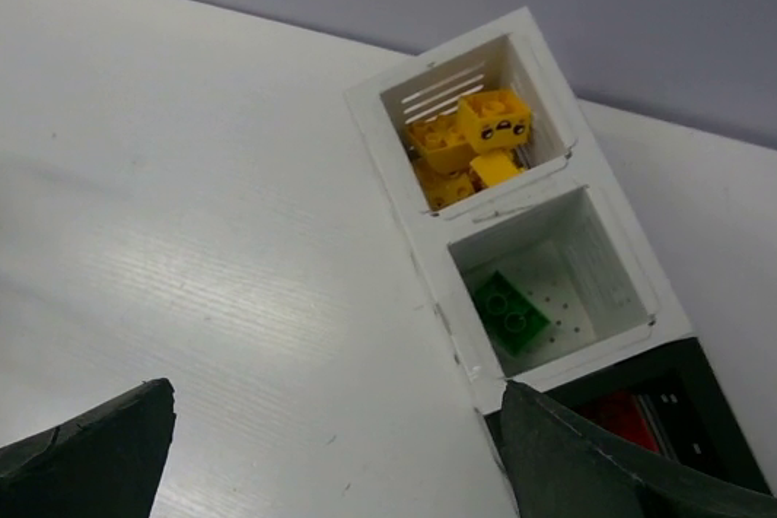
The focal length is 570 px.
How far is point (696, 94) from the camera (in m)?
0.376
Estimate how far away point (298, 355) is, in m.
0.429
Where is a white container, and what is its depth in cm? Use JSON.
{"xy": [559, 229], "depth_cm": 35.5}
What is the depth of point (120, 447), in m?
0.117
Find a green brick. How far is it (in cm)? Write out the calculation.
Position in the image: (513, 321)
Edges: (479, 287), (531, 339)
Apparent size = √((531 − 479)² + (339 − 287)²) = 74 px
Actual size ≈ 4.6 cm
Distance = focal length × actual size / apparent size = 570 × 4.6 / 74 = 35.4 cm
